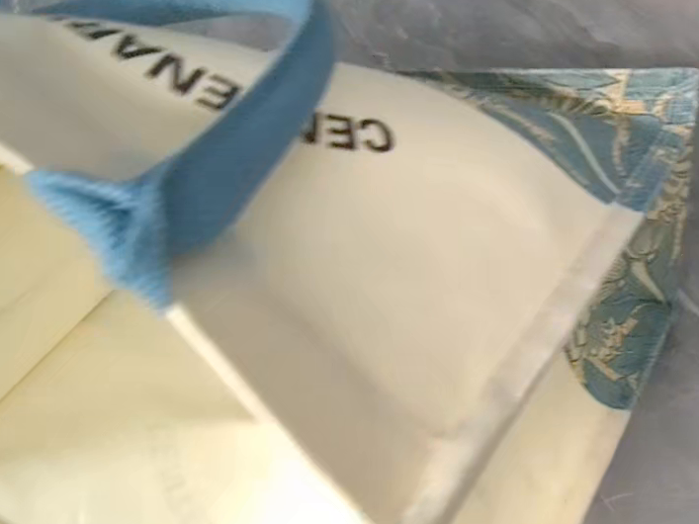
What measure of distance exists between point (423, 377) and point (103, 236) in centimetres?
7.3

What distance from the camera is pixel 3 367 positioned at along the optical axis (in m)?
0.329

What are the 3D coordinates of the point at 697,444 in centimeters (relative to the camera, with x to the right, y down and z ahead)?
(17.5, 8.5, 30.3)

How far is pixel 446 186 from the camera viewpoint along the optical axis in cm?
18.9

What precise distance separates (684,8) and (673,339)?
0.214 metres

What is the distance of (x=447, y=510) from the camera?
0.133m

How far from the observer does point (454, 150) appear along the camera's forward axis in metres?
0.198

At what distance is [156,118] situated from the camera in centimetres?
17.7

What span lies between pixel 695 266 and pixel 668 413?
0.081m

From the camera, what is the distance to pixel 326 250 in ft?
0.542

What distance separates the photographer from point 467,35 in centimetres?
47.8

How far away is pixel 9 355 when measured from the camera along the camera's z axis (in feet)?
1.081

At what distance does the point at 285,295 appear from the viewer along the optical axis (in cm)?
15.3

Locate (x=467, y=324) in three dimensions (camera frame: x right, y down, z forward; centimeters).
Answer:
(3.1, 1.5, 16.5)

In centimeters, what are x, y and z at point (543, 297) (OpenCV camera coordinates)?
(5.3, 0.9, 17.4)
